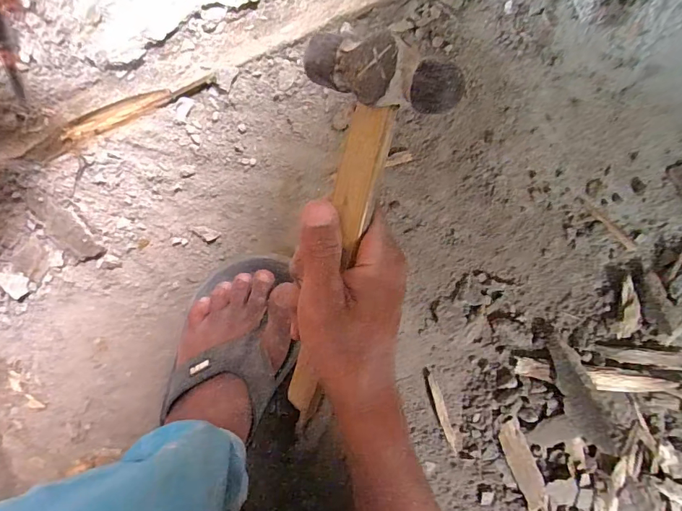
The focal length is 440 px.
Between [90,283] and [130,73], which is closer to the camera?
[130,73]

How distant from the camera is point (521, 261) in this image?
425 millimetres

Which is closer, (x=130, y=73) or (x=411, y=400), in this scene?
(x=130, y=73)

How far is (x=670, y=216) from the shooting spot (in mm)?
422

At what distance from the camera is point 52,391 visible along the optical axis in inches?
18.24

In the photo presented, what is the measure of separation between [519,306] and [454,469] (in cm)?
18.5

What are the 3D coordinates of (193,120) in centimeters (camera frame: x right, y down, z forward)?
(-13.8, -12.6, 40.9)

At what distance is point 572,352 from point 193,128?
0.420m

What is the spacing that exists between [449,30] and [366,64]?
220 millimetres

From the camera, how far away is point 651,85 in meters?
0.402

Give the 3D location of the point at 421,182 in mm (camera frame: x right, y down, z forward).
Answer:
(77, -69, 417)

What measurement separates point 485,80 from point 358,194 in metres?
0.230

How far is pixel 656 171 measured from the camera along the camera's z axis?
419 millimetres

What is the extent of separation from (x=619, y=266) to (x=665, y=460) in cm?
20.9

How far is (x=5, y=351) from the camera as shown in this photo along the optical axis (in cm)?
46.0

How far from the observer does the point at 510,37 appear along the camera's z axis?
1.302 feet

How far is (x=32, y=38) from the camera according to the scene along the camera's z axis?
38.4 centimetres

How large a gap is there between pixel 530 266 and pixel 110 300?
1.382ft

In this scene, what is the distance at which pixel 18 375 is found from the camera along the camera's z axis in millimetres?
462

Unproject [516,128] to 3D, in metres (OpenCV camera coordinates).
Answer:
(0.165, -0.120, 0.410)

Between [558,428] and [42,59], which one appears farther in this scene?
[558,428]
